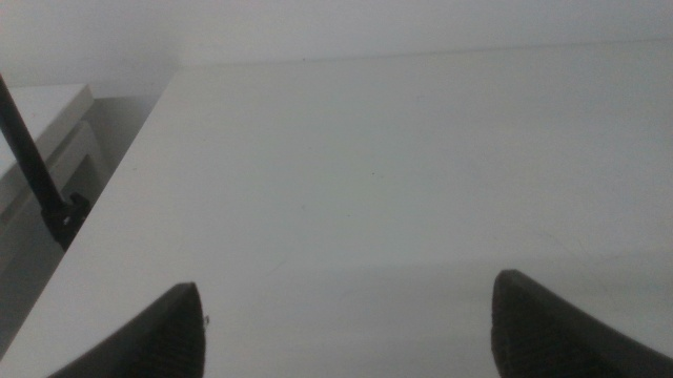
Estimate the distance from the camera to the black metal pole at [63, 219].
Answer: 45.9 cm
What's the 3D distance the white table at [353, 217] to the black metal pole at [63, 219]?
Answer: 29.5 cm
